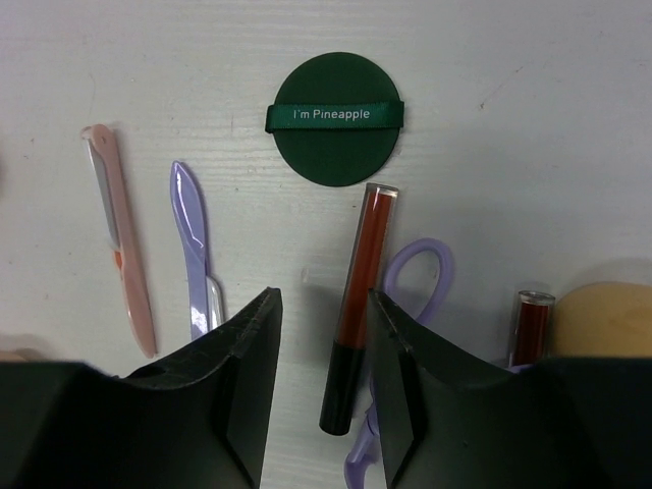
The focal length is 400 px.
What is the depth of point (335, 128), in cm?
15.9
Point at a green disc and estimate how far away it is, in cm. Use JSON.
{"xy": [336, 158], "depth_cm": 16.2}
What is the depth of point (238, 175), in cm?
17.2
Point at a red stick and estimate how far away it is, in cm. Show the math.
Position in the image: (359, 274)
Edges: (331, 434), (382, 186)
Size in pixels = sqrt((382 - 331)^2 + (434 - 186)^2) = 253 px
Physical size: about 10.6 cm
Depth = focal length * physical size / size in pixels = 400 * 10.6 / 253 = 16.8 cm
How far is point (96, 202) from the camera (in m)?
0.182
